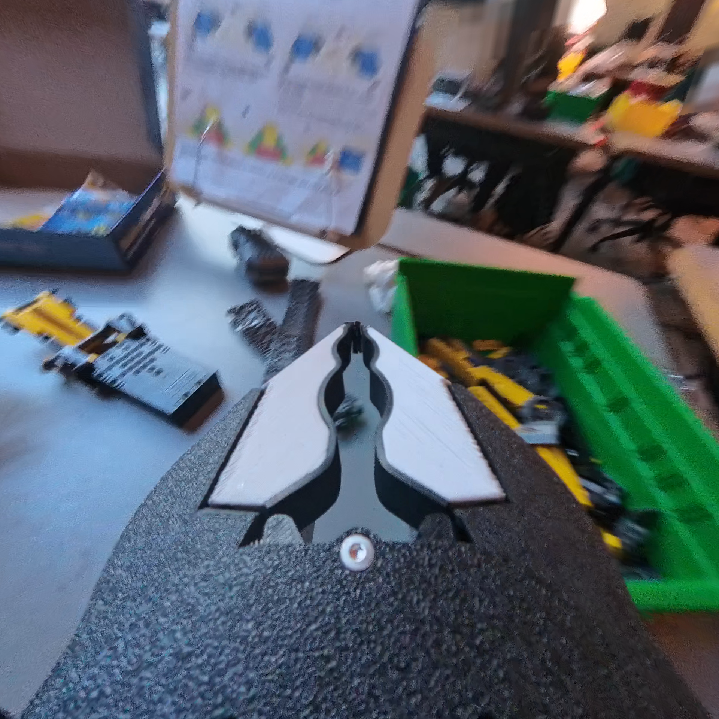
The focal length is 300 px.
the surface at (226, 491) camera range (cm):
6.5
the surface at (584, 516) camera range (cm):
6.1
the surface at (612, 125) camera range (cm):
138.5
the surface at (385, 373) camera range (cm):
10.3
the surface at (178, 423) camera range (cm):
27.3
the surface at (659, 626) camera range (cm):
22.2
